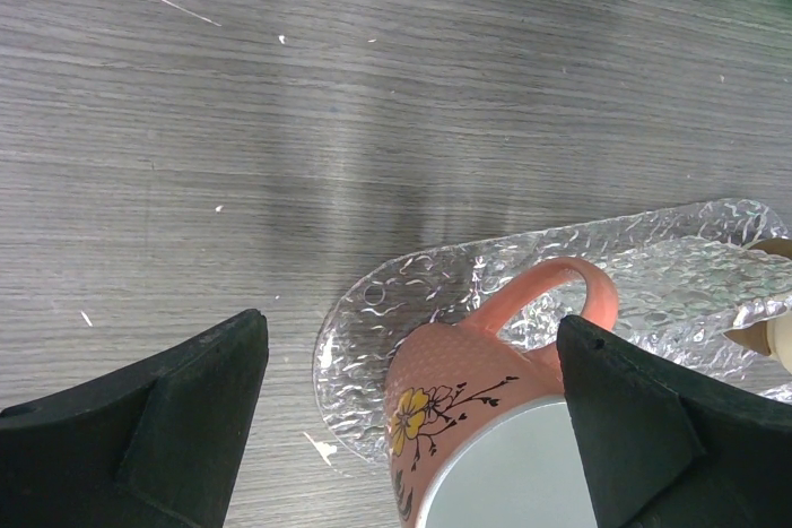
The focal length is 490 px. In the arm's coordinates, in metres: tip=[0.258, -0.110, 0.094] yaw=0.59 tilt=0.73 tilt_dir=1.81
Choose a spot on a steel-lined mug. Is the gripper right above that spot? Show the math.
Steel-lined mug: pixel (473, 406)
Where the gripper would land: (360, 269)
Error right in the picture ~ 0.015 m
Error up in the picture ~ -0.024 m
Picture right, in the arm's axes = (cos(yaw), sin(yaw)) = (cos(0.59), sin(0.59)) = (0.831, 0.556)
Picture up, in the arm's axes = (-sin(yaw), cos(yaw)) = (-0.556, 0.831)
Move = error right * picture right + error up * picture up = 0.015 * (0.831, 0.556) + (-0.024) * (-0.556, 0.831) = (0.026, -0.012) m
Goal = tip + move = (0.258, -0.110) + (0.026, -0.012) = (0.284, -0.122) m
Distance to move = sqrt(0.026**2 + (-0.012)**2) = 0.029 m
Lined up (within 0.02 m)? 0.029 >= 0.02, so no
